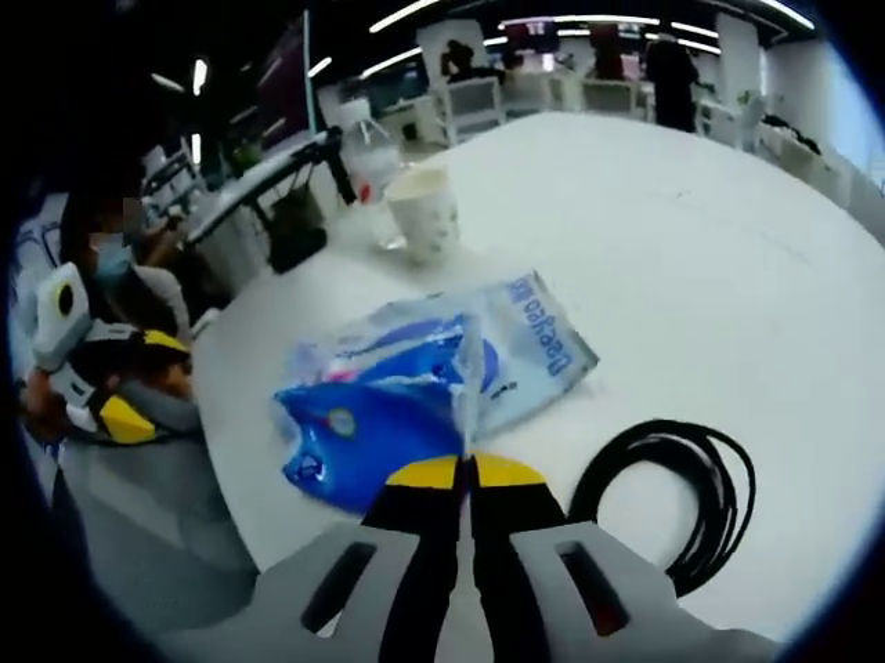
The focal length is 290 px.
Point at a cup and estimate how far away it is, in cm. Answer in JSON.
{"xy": [419, 196], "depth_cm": 22.6}
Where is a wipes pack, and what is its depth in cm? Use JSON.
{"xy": [429, 376], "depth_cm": 13.6}
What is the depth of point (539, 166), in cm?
42.3
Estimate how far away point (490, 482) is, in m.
0.085
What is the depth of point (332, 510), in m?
0.146
